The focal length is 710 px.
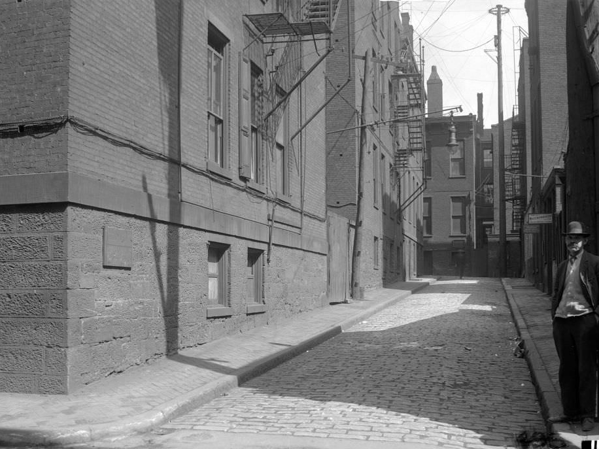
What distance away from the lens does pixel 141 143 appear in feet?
32.6

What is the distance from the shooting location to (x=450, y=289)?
2911 cm

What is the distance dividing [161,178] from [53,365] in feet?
11.4

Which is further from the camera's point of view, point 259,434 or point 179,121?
point 179,121

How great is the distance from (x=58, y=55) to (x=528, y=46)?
1300 inches

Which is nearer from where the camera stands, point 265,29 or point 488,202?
point 265,29

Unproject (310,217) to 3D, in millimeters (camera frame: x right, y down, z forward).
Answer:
(300, -171, 18673)

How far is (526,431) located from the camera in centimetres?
671

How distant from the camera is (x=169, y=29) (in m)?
10.8

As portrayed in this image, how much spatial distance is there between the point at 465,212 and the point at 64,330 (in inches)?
1775

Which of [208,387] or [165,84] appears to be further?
[165,84]

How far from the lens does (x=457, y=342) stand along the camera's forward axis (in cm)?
1303

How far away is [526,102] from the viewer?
3791cm

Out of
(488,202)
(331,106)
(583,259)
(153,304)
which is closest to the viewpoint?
(583,259)

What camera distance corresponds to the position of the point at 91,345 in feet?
27.5

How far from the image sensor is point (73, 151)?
27.1 feet

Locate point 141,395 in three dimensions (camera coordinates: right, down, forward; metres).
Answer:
(-1.78, 1.93, 8.04)

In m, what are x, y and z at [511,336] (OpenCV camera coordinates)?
(4.19, 2.22, 14.09)

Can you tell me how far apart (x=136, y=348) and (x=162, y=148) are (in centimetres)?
296

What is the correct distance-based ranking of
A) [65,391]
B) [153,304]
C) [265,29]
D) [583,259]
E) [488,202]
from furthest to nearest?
[488,202], [265,29], [153,304], [65,391], [583,259]

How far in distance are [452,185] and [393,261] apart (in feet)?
62.2

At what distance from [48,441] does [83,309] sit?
213 centimetres

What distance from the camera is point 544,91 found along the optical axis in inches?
1150
